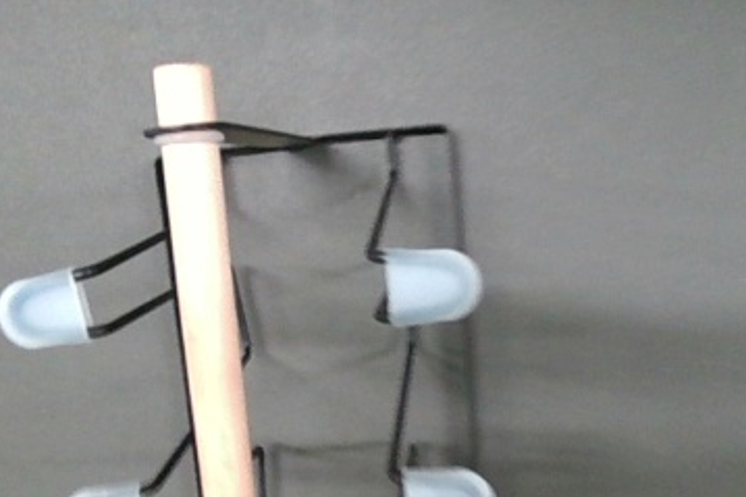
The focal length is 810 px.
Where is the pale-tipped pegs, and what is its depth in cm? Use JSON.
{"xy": [431, 285], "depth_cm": 21.4}
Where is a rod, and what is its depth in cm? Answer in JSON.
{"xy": [225, 466], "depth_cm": 20.2}
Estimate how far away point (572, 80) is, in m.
0.347
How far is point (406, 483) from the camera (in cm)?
23.0
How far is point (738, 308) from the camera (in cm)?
36.1
